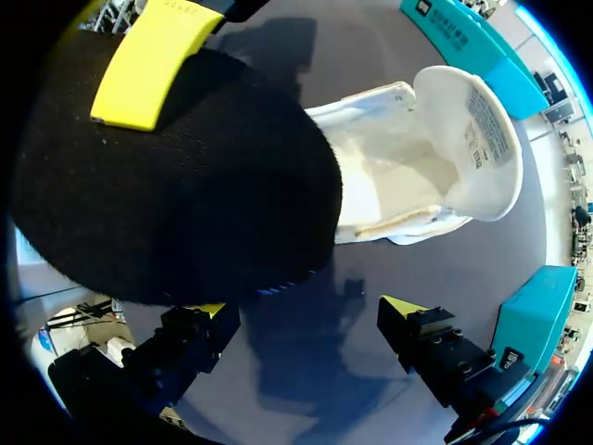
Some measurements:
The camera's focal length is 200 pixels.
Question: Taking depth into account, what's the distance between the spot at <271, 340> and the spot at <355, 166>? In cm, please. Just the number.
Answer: 20.4

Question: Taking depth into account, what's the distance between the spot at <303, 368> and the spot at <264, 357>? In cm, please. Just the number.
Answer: 4.9

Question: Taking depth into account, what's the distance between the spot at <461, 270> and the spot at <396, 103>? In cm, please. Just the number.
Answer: 23.1

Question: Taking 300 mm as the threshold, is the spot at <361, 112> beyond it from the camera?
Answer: No

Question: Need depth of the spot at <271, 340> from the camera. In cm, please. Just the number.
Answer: 19.0

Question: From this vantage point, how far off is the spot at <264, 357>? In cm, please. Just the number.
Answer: 18.9

